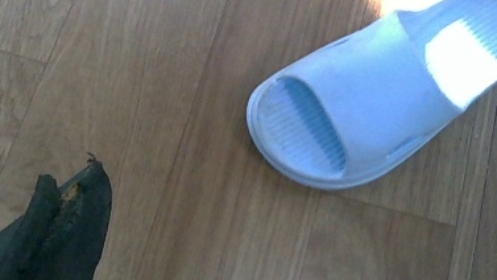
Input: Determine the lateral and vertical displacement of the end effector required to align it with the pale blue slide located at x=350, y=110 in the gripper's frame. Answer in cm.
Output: 4.6 to the right, then 14.1 down
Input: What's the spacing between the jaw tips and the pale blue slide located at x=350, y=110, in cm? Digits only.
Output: 27.4
